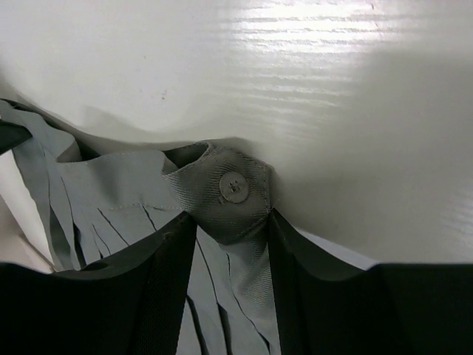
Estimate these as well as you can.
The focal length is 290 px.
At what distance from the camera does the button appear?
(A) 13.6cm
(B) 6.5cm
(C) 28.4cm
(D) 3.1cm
A

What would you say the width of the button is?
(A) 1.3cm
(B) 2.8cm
A

